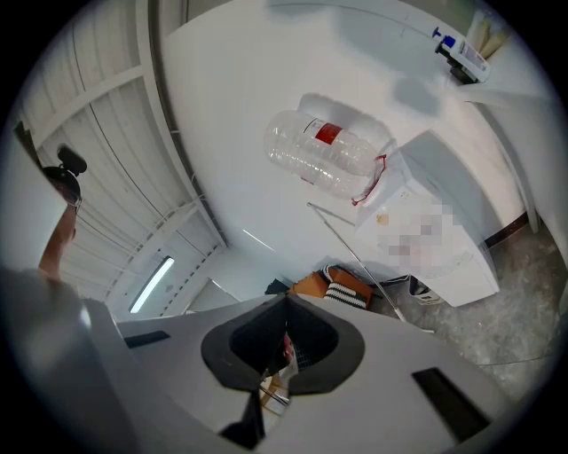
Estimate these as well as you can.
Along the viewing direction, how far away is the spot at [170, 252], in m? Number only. 2.08
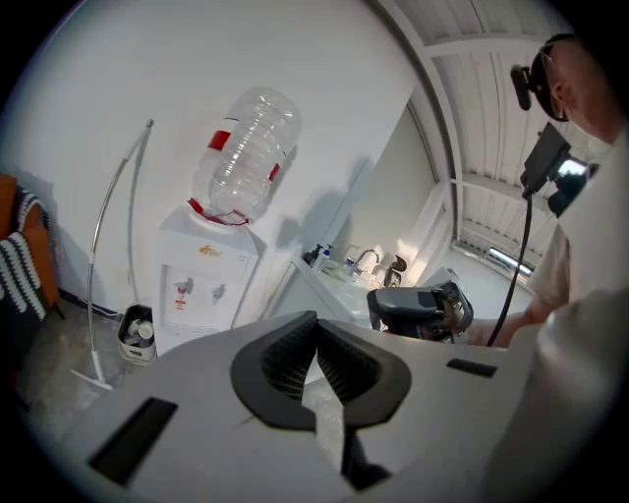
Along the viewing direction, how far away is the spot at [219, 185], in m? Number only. 0.36
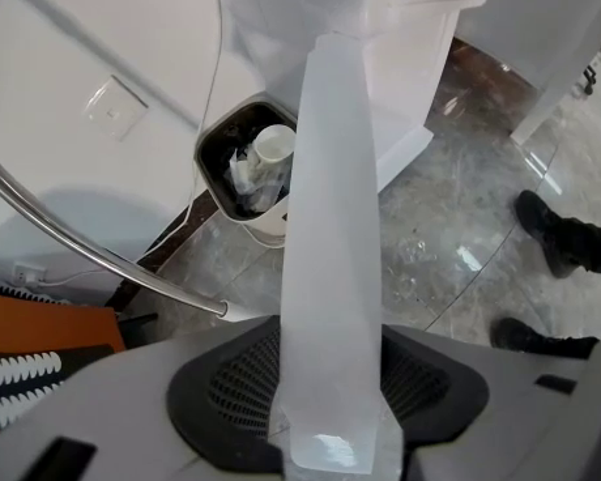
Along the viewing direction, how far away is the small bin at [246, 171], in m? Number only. 0.37
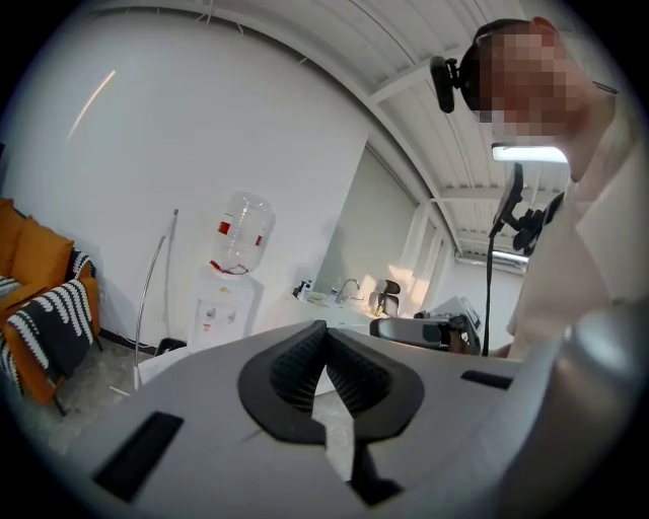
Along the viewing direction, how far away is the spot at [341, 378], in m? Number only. 0.09
